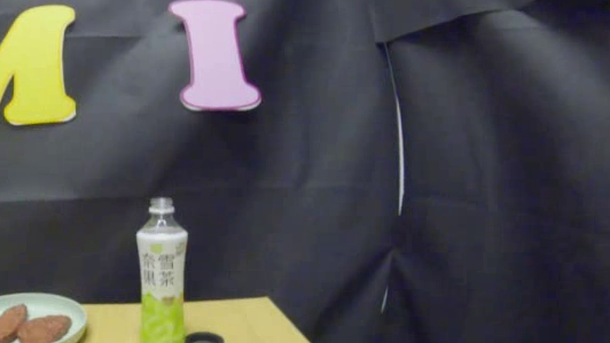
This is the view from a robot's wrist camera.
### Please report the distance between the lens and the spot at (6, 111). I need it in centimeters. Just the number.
49.2

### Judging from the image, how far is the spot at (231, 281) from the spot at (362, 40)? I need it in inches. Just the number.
26.6

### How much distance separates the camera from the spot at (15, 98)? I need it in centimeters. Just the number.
50.1

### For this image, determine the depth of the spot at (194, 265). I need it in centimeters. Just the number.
63.8

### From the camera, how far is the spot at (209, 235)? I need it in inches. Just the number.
25.7

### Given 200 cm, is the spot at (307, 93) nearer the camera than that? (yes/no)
yes

